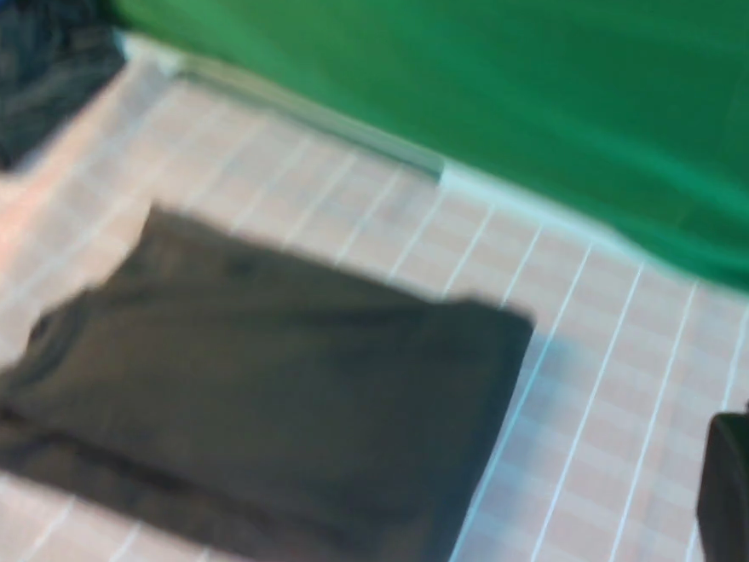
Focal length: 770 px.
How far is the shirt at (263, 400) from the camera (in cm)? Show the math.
True size ≈ 37.9 cm
Opposite edges: (30, 333), (487, 464)
Size in the image = √((487 - 30)² + (464 - 333)²) = 475 px
Distance = focal length · true size / size in the image = 770 · 37.9 / 475 = 61.4 cm
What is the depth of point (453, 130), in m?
0.746
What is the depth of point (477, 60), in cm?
67.4
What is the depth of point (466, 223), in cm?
75.2
